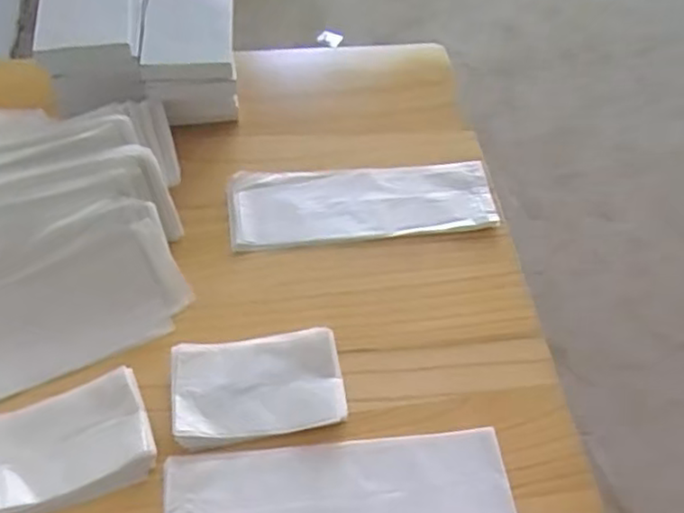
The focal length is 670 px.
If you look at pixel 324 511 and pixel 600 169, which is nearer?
pixel 324 511

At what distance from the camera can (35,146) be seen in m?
0.592

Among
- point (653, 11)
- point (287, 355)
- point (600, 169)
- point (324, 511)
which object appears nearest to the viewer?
point (324, 511)

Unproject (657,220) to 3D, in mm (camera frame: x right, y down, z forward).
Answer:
(591, -67, 1254)

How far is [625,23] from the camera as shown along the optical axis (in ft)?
4.981

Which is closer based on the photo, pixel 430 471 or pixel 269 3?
pixel 430 471

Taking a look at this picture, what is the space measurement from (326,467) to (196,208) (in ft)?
0.883

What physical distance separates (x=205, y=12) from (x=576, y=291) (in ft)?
2.546

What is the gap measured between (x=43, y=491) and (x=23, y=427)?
1.95 inches

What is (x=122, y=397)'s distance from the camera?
50.3 centimetres

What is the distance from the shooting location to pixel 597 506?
0.478m

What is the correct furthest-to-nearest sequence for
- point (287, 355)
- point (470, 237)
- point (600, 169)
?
1. point (600, 169)
2. point (470, 237)
3. point (287, 355)

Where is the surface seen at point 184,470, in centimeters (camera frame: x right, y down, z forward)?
(-11.3, 15.3, 48.1)

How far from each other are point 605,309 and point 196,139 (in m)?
0.751

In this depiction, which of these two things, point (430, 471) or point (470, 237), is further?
point (470, 237)

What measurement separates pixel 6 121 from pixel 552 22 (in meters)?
1.292

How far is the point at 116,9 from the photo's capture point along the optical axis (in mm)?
619

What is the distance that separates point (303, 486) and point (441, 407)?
12.6 centimetres

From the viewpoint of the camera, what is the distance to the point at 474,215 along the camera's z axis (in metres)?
0.634

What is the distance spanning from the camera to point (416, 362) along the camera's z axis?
1.834 feet

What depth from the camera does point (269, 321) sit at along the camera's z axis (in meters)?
0.571

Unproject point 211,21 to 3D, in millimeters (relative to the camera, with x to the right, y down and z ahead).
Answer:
(-126, -228, 654)

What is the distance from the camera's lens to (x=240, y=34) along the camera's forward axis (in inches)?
60.16
